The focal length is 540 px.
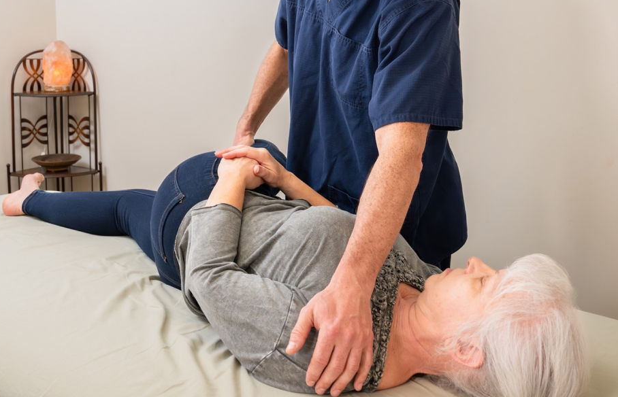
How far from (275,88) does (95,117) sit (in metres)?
1.88

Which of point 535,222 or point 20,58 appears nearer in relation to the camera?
point 535,222

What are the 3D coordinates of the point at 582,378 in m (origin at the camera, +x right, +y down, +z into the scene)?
(0.53, 0.35, 1.04)

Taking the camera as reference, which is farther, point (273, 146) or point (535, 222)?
point (535, 222)

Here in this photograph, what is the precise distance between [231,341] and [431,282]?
0.46m

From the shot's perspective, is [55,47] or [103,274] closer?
[103,274]

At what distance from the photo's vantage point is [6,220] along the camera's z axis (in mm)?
1947

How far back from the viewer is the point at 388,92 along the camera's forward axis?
123 centimetres

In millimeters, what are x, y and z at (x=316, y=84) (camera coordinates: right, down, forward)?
(23, -334, 1599)

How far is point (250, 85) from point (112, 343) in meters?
1.78

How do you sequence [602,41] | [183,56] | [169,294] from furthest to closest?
[183,56]
[602,41]
[169,294]

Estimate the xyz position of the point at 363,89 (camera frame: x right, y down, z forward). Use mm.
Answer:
(143, -284, 1417)

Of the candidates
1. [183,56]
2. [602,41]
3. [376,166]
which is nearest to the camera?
[376,166]

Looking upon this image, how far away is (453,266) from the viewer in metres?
2.46

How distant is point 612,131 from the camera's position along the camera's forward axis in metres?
1.95

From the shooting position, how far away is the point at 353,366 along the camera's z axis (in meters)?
1.03

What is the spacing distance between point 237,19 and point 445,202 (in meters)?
1.60

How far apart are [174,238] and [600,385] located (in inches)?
42.8

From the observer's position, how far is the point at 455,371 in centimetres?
113

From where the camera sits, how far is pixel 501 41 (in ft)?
6.87

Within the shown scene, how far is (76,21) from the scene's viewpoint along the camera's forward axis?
3.32 metres

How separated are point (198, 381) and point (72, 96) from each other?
2768 mm

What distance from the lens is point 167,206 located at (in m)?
1.47
